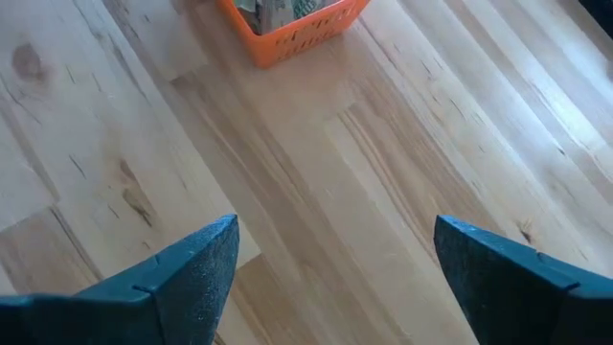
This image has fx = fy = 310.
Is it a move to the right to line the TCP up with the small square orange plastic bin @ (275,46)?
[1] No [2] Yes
1
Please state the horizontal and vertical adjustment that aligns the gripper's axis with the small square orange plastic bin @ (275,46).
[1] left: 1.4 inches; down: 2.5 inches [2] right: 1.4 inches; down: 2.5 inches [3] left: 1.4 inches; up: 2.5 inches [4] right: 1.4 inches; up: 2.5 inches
3
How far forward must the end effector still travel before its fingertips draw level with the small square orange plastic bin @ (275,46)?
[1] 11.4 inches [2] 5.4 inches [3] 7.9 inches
2
